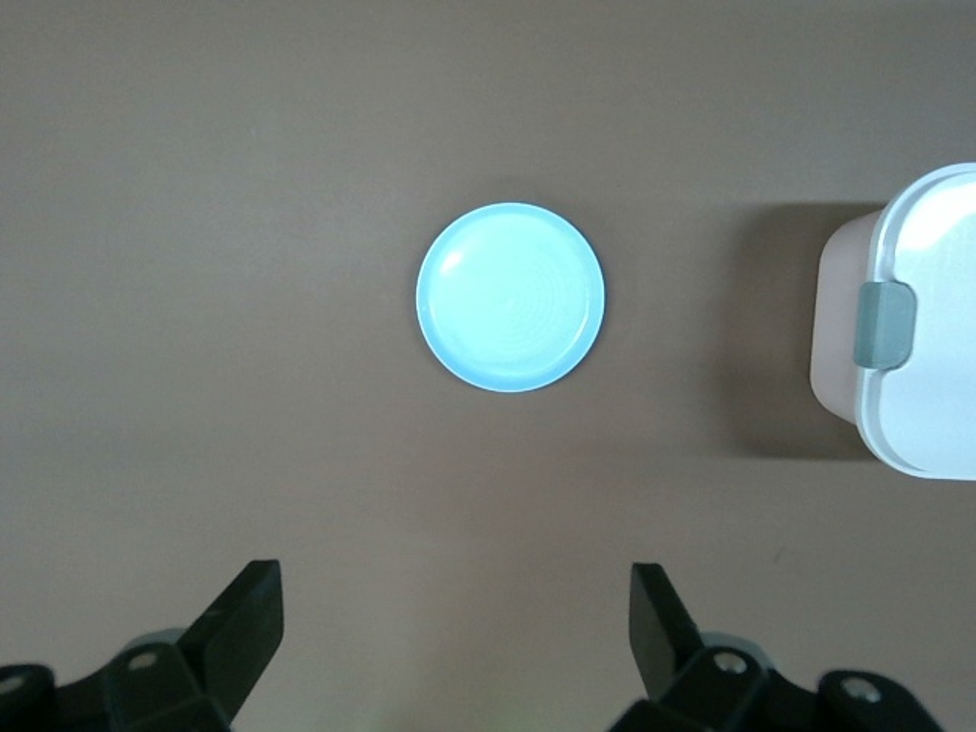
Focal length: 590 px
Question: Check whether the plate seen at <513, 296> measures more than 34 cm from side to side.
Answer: no

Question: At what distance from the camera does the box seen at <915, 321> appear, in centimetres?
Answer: Close to 44 cm.

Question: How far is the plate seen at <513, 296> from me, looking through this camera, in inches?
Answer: Roughly 23 in from the viewpoint.

